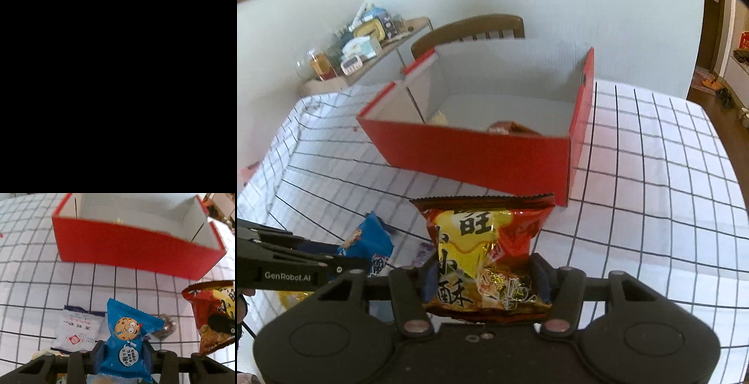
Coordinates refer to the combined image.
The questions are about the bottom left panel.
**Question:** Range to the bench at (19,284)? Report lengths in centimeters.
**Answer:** About 25.0 centimeters.

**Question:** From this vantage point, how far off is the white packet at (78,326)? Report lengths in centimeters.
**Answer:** About 21.5 centimeters.

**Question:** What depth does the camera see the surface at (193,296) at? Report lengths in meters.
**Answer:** About 0.172 meters.

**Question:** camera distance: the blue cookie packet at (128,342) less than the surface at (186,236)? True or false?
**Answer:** True.

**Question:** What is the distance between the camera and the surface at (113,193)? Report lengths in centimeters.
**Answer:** About 34.6 centimeters.

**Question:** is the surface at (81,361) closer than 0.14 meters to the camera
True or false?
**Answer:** True.

